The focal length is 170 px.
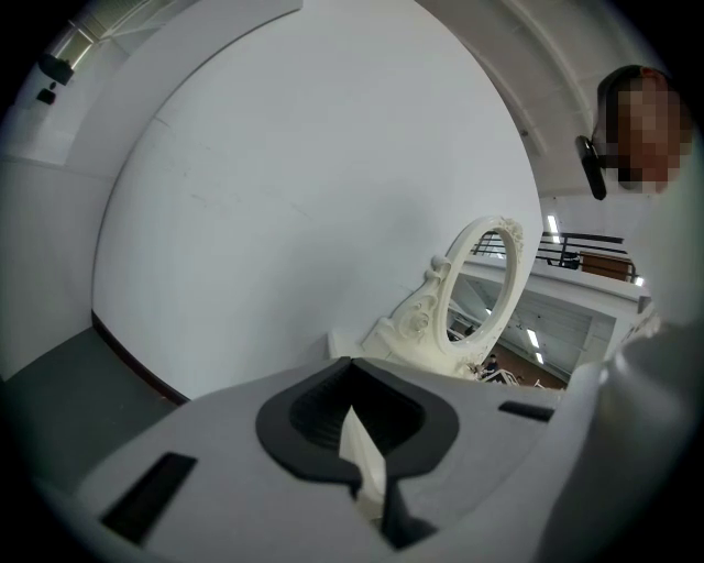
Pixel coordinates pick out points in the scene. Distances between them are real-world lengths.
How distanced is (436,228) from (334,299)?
43.4cm

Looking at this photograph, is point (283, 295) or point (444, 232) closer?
point (283, 295)

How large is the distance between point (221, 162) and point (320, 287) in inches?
18.78

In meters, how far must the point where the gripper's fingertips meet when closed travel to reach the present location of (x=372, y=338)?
0.451

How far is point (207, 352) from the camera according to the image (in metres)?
0.433

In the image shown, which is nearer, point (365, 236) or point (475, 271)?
point (365, 236)

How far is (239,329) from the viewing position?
44.9 centimetres

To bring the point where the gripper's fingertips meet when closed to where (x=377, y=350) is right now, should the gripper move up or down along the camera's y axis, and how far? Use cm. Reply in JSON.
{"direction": "down", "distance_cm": 16.6}

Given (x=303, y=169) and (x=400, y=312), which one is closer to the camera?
(x=303, y=169)

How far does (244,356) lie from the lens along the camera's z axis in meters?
0.468

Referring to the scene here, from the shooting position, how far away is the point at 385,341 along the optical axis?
18.41 inches

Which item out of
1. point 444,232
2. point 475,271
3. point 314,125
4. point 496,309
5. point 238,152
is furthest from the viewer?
point 475,271

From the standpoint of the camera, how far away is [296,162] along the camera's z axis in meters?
0.394

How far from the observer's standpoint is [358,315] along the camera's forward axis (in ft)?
1.763

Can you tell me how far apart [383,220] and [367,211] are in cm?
5.6

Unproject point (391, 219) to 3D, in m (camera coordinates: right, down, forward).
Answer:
(0.123, -0.186, 0.496)

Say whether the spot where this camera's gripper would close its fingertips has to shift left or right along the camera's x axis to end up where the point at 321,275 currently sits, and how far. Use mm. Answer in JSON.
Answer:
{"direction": "left", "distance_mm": 97}

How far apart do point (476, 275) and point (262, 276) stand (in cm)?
415.3

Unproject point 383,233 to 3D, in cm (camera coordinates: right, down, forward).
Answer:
(9.7, -13.9, 50.0)

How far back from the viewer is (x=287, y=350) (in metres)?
0.501

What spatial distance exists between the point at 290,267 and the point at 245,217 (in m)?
0.191

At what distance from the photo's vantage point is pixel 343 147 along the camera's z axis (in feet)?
1.356

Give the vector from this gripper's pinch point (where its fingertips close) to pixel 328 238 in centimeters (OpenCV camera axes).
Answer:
(-7.6, -16.9, 35.3)

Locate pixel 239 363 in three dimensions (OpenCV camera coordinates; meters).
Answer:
(-0.388, 0.294, 0.468)

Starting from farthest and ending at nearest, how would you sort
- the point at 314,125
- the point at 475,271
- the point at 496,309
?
the point at 475,271 → the point at 496,309 → the point at 314,125

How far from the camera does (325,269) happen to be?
480mm

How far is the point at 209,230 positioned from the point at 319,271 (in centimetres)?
34.5
